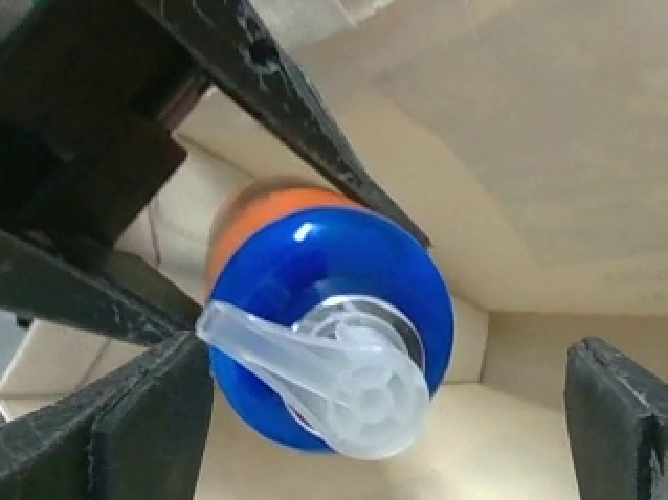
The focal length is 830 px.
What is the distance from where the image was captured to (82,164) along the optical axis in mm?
225

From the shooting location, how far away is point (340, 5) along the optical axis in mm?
288

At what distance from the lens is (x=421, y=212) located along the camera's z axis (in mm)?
409

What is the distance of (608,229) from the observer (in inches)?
15.24

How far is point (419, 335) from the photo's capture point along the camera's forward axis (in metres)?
0.181

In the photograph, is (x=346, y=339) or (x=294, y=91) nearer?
(x=346, y=339)

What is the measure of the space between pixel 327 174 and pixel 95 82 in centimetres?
6.4

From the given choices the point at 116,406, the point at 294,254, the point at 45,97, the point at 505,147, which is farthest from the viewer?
the point at 505,147

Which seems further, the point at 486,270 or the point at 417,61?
the point at 486,270

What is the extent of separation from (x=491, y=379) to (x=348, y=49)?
9.00 inches

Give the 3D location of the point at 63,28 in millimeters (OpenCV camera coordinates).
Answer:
(-60, -50, 192)

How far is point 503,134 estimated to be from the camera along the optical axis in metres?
0.343

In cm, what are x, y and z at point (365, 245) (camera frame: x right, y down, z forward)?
(0.7, -0.1, 17.8)

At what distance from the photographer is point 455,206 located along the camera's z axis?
40.0cm

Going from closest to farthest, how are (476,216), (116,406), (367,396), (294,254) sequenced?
(116,406) < (367,396) < (294,254) < (476,216)

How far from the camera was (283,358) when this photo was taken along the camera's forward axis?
0.154 metres

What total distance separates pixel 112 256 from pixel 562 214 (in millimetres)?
228

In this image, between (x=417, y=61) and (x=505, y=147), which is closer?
(x=417, y=61)

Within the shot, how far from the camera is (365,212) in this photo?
7.18 inches

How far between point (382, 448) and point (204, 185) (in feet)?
0.665

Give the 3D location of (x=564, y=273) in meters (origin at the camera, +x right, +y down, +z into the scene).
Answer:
(0.123, 0.012, 0.430)

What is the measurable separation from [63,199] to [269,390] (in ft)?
0.286

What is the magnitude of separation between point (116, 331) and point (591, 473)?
0.142m
